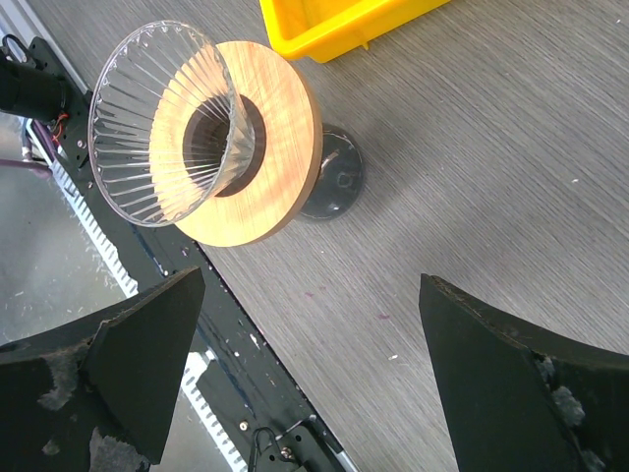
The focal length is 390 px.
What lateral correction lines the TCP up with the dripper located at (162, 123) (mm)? 94 millimetres to the left
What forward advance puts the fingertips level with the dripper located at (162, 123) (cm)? 12.6 centimetres
